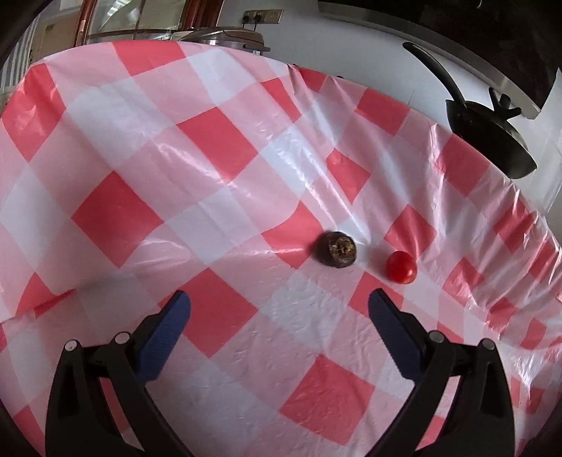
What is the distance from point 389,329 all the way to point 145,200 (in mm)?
161

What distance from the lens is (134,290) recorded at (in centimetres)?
13.4

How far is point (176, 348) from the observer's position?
0.115 meters

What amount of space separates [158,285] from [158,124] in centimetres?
11.7

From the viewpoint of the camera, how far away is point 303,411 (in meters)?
0.103

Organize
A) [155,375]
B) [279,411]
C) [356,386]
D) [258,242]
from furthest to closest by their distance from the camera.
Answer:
1. [258,242]
2. [356,386]
3. [279,411]
4. [155,375]

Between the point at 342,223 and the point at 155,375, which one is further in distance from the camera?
the point at 342,223

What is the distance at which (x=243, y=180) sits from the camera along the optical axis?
15.8 centimetres

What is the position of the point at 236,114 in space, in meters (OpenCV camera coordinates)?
(-0.038, -0.099, 0.163)

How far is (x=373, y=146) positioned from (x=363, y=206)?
0.243 ft

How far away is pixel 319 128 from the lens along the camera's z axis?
23.9 centimetres

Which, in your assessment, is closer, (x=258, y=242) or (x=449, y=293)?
(x=258, y=242)

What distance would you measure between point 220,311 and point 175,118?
140 mm

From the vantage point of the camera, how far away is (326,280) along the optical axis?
0.643 feet

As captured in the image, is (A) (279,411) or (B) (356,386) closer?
(A) (279,411)

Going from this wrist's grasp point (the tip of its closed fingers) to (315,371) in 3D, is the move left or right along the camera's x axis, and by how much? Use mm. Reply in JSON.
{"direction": "right", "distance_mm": 25}

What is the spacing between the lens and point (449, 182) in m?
0.185

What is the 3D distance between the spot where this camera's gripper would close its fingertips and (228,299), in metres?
0.050

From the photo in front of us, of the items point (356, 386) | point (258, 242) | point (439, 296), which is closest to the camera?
point (356, 386)

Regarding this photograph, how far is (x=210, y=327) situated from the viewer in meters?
0.135

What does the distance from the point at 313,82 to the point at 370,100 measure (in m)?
0.079

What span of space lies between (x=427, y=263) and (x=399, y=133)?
163mm

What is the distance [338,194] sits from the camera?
22.4 cm

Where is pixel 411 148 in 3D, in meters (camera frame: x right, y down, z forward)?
(0.147, -0.092, 0.197)

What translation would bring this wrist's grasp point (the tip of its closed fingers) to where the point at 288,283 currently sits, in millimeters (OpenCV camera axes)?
(7, 10, 52)

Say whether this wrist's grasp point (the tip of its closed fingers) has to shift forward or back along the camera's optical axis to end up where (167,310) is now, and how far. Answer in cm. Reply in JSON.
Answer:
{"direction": "back", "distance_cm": 4.8}

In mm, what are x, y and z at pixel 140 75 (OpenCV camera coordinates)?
(-98, -109, 98)
